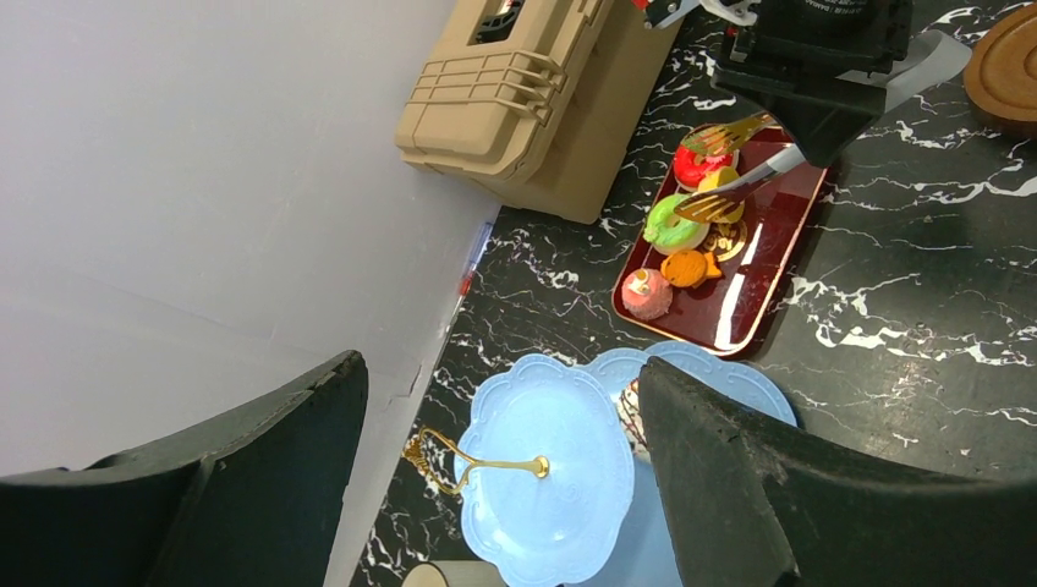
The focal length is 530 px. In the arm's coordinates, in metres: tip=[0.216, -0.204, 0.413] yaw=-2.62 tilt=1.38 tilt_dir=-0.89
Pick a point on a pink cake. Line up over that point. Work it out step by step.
Pink cake: pixel (646, 286)
Going straight down, the gripper lands at: (825, 483)
Offset right in the picture ≈ -0.119 m
Offset up in the picture ≈ 0.207 m
Picture right, in the arm's axes = (cos(yaw), sin(yaw)) = (cos(-2.62), sin(-2.62)) = (-0.867, -0.498)
Picture up, in the arm's axes = (-sin(yaw), cos(yaw)) = (0.498, -0.867)
Move = offset right · picture right + offset up · picture up = -0.119 · (-0.867, -0.498) + 0.207 · (0.498, -0.867) = (0.206, -0.120) m
Target = tip + move = (0.216, -0.204) + (0.206, -0.120) = (0.422, -0.324) m
Distance to move = √(0.206² + (-0.120)²) = 0.238 m
Lined up already (within 0.02 m)? 0.238 ≥ 0.02, so no
